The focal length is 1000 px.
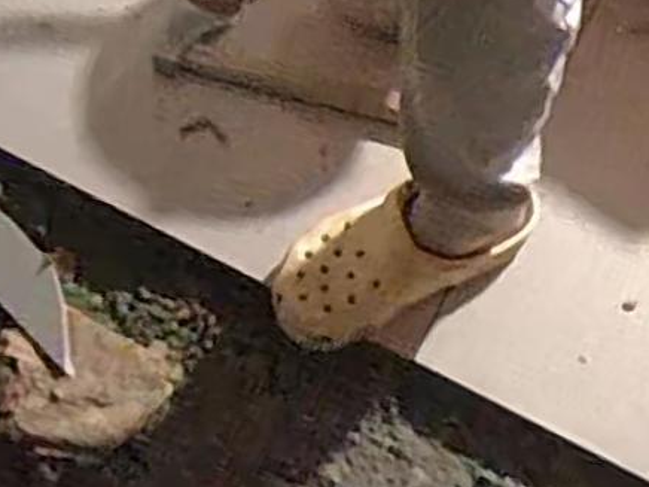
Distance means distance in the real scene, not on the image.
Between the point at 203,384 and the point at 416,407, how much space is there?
0.192 meters

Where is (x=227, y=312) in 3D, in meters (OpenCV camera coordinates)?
(-0.090, 0.063, 0.928)

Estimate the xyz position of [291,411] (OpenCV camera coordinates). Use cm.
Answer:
(-3.0, 14.9, 88.9)

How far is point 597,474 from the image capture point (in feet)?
2.860

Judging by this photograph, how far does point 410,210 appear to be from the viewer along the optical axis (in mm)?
870

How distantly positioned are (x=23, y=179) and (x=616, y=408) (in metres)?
0.604

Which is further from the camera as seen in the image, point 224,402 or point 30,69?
point 30,69

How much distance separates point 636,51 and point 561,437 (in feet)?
1.204

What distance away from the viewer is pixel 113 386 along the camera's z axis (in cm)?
88.6

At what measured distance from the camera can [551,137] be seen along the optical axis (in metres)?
0.929

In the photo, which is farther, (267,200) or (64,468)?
(267,200)

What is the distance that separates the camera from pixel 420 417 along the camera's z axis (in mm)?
881

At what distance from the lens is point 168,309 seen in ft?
3.044

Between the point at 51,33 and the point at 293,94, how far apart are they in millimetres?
282

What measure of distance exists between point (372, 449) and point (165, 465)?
0.589ft

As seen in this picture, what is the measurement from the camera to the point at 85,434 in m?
0.869

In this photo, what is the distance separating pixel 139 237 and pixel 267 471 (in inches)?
10.18

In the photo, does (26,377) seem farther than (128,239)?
No

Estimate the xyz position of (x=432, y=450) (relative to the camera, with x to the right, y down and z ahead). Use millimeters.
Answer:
(94, 180, 870)

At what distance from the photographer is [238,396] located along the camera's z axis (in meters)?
0.895

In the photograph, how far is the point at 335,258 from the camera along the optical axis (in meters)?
0.872
